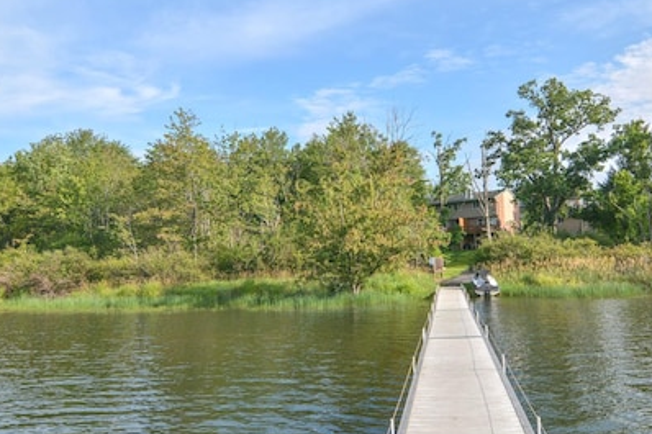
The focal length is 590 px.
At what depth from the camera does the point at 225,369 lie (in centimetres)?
1636

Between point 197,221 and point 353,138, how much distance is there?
57.2 ft

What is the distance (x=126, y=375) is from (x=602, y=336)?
14.1 m

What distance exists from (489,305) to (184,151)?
2474 centimetres

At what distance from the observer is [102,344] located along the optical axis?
21.8m

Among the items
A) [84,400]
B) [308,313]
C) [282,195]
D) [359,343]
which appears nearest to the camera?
[84,400]

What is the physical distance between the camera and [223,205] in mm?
43850

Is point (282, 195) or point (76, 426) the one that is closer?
point (76, 426)

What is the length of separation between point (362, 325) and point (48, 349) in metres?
11.0

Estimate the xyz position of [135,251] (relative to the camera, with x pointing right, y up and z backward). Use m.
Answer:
(-13.58, -2.51, -44.34)

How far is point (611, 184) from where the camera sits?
49.9 meters

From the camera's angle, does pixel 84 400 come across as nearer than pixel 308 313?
Yes

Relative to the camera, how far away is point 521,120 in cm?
5209

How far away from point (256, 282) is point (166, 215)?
422 inches

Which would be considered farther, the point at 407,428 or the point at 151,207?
the point at 151,207

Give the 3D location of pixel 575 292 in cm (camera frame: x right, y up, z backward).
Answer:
(1264, -382, -2843)

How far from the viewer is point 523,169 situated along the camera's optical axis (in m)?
50.4

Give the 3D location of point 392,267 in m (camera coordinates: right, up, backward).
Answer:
(3.64, -2.76, -31.58)

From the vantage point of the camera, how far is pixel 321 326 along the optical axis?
23.1 meters

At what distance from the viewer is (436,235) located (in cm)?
3333

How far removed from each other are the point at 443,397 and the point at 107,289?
104 ft

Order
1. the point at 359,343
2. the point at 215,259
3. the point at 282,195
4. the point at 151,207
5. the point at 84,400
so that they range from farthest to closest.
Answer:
the point at 282,195
the point at 151,207
the point at 215,259
the point at 359,343
the point at 84,400

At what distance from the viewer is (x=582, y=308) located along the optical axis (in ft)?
79.3
